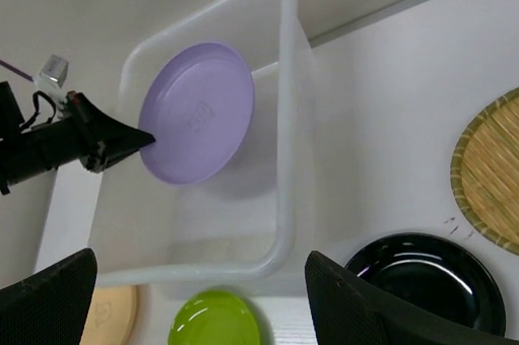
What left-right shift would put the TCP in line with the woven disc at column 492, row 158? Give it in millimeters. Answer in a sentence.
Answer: The lateral offset of the woven disc at column 492, row 158 from the gripper fingertips is 269 millimeters right.
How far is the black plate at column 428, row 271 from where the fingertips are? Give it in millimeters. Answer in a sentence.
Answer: Measured from the fingertips, the black plate at column 428, row 271 is 316 millimeters away.
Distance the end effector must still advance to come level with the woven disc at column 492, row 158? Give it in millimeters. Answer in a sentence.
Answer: The fingertips would come level with the woven disc at column 492, row 158 after a forward move of 198 millimeters.
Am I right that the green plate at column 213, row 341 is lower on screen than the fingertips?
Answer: Yes.
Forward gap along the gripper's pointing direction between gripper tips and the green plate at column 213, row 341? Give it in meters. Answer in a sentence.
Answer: Along the gripper's pointing direction, the green plate at column 213, row 341 lies ahead of the fingertips by 0.117 meters.
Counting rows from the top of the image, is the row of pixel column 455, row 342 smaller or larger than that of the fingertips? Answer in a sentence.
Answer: The row number is larger for pixel column 455, row 342.
